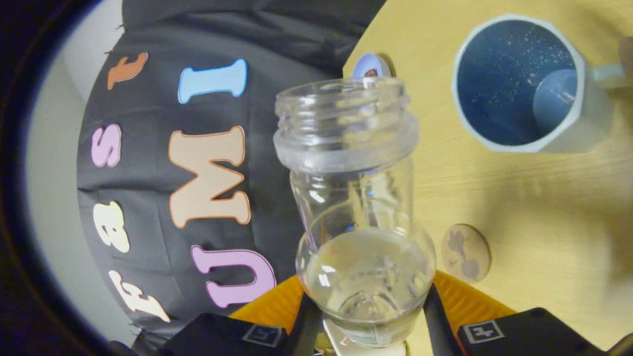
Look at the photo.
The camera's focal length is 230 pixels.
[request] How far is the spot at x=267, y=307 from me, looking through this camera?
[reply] 9.7 centimeters
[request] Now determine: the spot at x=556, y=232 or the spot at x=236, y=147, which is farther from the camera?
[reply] the spot at x=236, y=147
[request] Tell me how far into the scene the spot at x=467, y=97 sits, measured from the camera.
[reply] 9.9 centimeters
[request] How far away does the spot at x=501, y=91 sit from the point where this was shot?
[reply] 10.4 centimeters
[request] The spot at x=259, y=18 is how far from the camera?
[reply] 76.2 centimeters
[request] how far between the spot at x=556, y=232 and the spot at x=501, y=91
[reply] 14.2 centimeters
